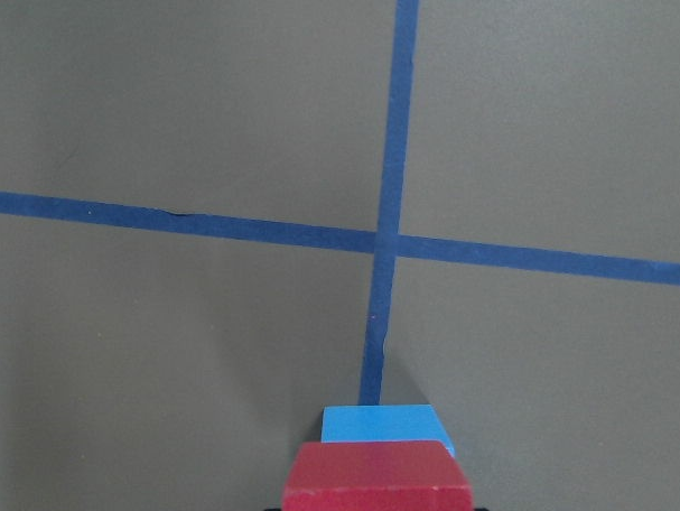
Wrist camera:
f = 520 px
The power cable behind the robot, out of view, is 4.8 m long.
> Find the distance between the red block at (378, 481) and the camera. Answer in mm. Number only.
145
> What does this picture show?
It shows a grey surface marked with crossing strips of blue tape, with a red block and a bright blue block at the bottom edge.
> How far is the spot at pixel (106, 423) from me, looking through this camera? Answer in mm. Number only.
243
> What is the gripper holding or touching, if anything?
It seems to be holding the red block, though the gripper is barely in view.
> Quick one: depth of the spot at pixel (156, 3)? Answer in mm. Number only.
235
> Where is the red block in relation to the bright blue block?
The red block is in front of the bright blue block, partly covering it from the camera's view.
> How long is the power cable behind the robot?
4.8 m
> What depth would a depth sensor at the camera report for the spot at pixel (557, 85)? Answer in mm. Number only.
235
